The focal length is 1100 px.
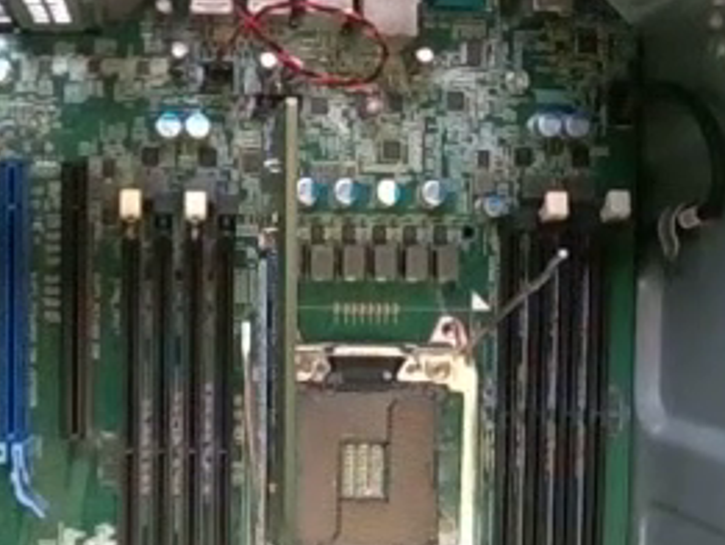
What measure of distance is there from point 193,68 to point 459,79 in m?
0.088

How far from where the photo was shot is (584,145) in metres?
0.382

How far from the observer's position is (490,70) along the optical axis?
377 mm

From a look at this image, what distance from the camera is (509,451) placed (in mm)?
371

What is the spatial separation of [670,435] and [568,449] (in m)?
0.033

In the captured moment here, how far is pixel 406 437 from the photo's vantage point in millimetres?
367

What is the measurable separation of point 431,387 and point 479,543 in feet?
0.180

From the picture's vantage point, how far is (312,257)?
0.358 meters

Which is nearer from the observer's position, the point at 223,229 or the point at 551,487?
the point at 223,229

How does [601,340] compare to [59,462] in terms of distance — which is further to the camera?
[601,340]

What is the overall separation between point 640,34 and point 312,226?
12.7 cm

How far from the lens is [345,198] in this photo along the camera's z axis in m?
0.359

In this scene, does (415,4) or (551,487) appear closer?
(415,4)

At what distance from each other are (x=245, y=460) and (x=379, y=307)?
2.64 inches

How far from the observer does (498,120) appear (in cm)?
37.7

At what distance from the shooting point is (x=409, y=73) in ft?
1.217

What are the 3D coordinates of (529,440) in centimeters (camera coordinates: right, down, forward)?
(5.4, 5.6, 37.3)

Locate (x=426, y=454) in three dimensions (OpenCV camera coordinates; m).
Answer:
(0.021, 0.061, 0.368)

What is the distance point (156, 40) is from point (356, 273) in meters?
0.100

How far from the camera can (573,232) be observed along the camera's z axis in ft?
1.223

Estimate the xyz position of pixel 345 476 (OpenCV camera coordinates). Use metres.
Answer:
(-0.006, 0.068, 0.362)
